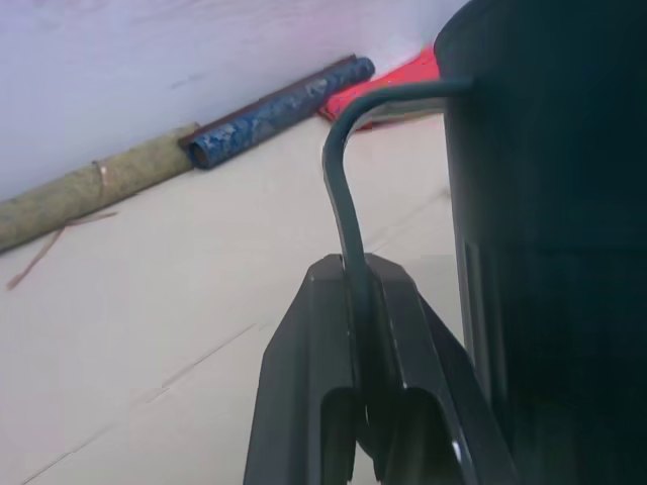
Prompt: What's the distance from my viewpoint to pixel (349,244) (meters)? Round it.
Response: 0.08

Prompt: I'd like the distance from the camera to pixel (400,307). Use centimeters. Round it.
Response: 7

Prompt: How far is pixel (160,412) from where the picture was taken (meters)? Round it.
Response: 0.20

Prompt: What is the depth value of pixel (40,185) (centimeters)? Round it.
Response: 53

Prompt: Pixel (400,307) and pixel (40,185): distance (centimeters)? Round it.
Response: 61

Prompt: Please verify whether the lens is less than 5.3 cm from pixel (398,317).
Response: nope

